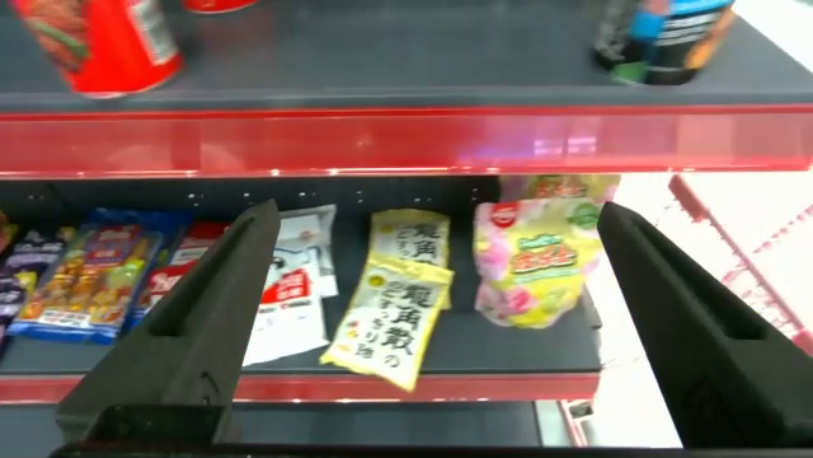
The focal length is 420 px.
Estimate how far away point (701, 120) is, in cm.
24.3
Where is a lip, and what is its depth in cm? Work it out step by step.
Pixel: (407, 140)
Endpoints: (406, 110), (406, 173)
Size in the image = 173 − 110 = 63 px
True size ≈ 3.8 cm
Distance = focal length × true size / size in the image = 420 × 3.8 / 63 = 25.3 cm
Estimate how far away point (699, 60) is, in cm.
23.4
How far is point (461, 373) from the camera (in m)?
0.567
